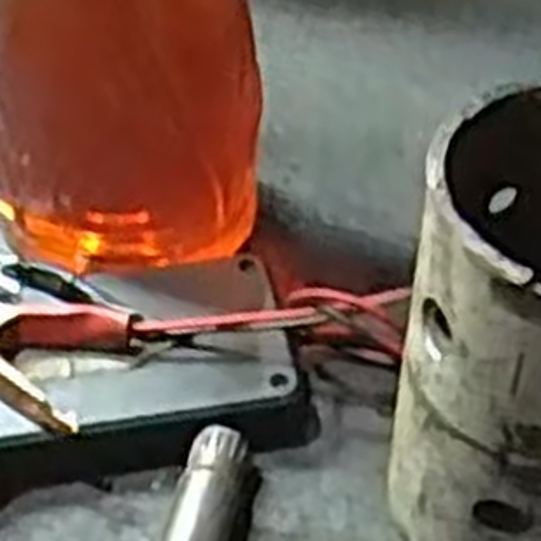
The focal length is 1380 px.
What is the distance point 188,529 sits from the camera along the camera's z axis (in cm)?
33.5

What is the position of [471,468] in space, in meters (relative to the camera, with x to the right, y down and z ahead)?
(0.045, 0.044, 0.310)

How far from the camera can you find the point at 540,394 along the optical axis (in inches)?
11.13

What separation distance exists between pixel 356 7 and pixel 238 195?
154mm

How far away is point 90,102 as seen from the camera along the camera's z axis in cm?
37.0

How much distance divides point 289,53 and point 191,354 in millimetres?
171

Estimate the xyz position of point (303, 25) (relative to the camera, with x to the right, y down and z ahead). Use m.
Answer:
(0.012, -0.091, 0.521)

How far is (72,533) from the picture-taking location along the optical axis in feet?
1.154

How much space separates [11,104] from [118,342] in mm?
70

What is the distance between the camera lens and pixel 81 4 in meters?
0.352

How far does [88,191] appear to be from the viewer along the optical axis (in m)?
0.384

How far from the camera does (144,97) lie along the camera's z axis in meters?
0.372

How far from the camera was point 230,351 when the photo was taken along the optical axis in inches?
14.64

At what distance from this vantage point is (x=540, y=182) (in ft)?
1.069

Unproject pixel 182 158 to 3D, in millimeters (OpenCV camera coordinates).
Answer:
(-24, -31, 384)
